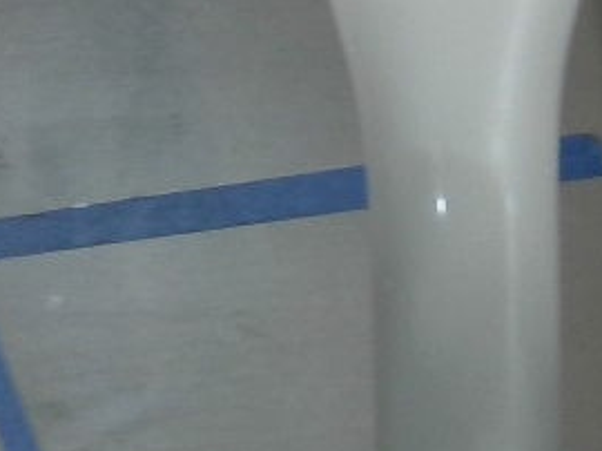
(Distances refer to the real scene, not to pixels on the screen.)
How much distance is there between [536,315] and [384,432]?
0.024 m

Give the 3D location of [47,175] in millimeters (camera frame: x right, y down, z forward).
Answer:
(-56, -11, 236)

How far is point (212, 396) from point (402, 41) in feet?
0.518

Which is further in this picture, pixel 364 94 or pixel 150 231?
pixel 150 231

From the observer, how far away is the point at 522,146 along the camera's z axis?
110 mm

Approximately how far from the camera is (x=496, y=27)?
106mm

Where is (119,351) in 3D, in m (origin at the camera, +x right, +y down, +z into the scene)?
(-0.043, 0.030, 0.253)

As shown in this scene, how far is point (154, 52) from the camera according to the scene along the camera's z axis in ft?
0.716

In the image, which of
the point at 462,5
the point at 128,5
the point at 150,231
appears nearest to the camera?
the point at 462,5

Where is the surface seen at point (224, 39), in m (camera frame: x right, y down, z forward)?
(-0.016, -0.039, 0.214)

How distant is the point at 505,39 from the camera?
107 millimetres

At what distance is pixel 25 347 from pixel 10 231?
0.031 metres

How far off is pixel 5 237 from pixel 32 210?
0.034ft

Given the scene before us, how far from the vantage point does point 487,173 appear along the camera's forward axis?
0.362ft

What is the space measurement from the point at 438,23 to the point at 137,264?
146mm

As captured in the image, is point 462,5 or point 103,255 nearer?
point 462,5

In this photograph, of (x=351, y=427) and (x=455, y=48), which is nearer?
(x=455, y=48)

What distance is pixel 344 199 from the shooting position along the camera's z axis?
0.224 m

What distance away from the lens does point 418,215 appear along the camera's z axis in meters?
0.114

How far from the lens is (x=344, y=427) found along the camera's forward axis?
0.250 meters

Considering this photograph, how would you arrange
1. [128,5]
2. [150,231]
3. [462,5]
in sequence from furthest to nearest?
[150,231] > [128,5] > [462,5]

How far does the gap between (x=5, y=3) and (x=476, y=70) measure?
0.141 m

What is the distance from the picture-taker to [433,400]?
0.118 meters
